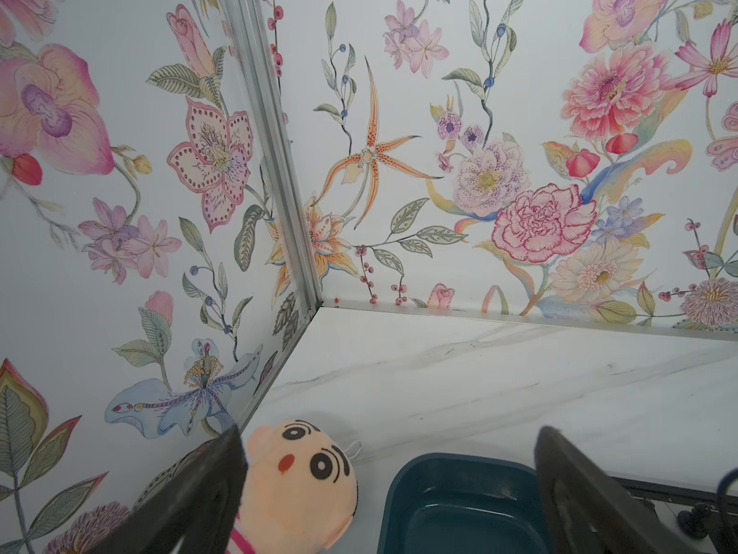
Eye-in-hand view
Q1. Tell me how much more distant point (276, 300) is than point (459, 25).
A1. 19.6 cm.

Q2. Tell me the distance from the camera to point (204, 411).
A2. 45.7 cm.

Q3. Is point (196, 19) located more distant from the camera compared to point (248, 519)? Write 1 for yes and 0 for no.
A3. 1

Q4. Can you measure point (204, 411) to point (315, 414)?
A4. 15.5 cm.

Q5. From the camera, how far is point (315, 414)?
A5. 44.6 cm.

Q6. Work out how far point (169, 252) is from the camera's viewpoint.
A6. 38.8 cm.

